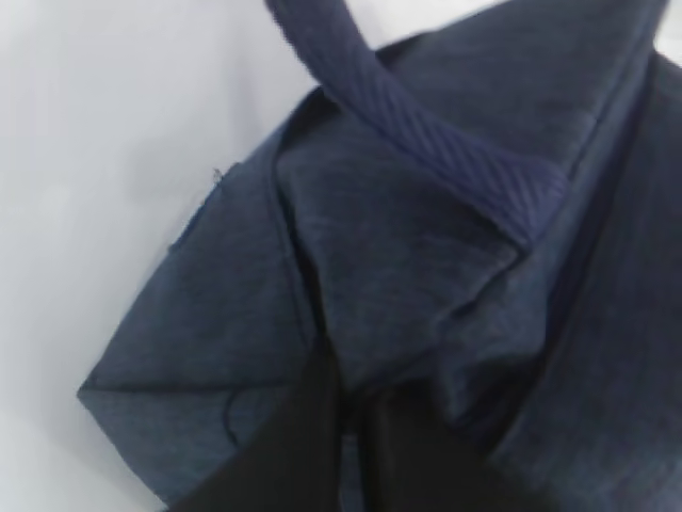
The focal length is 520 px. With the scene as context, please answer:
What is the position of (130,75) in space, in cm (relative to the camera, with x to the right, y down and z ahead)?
(-9.3, -7.2, 23.3)

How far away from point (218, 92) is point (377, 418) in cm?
21.1

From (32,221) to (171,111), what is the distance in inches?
3.02

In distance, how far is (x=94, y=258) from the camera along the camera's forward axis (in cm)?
20.5

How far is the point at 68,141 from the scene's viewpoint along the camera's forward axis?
0.211 meters

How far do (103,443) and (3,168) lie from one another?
10.8 cm

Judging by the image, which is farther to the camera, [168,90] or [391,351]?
[168,90]

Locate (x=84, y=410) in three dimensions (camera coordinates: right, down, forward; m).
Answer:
(-0.093, 0.062, 0.191)

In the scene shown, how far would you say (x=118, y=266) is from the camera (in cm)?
20.9

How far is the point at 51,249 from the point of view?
0.649 feet

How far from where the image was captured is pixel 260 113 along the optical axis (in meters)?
0.268

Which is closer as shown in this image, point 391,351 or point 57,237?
point 391,351

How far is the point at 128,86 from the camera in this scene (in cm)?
23.1

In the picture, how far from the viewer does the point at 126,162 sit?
0.728ft

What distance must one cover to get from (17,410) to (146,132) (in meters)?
0.119

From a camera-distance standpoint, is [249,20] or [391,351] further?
[249,20]

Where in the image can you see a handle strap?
[426, 140]

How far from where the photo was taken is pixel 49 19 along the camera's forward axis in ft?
0.718
